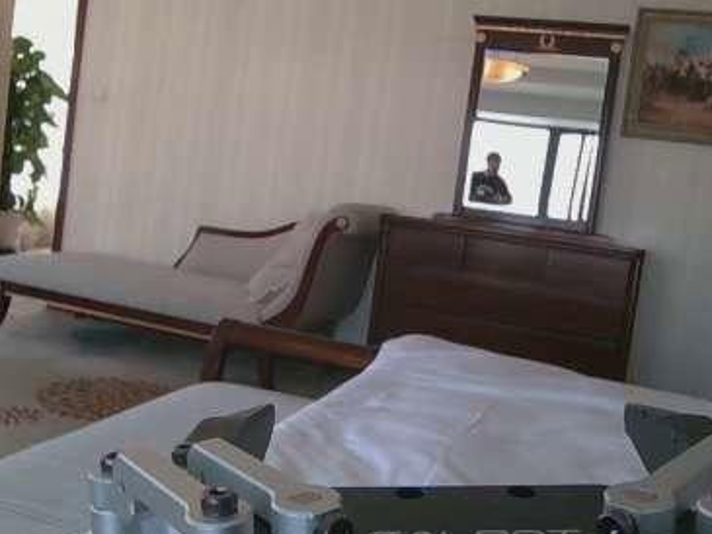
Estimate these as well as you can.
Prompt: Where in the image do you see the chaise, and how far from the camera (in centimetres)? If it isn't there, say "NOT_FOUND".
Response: (155, 283), 371 cm

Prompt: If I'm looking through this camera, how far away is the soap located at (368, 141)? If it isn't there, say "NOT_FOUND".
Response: NOT_FOUND

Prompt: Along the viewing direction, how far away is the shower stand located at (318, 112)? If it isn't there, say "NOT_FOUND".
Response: NOT_FOUND

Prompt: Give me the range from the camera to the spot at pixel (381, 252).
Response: The depth of the spot at pixel (381, 252) is 347 cm.

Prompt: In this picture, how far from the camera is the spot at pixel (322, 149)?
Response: Relative to the camera, the spot at pixel (322, 149) sits at a depth of 404 cm.

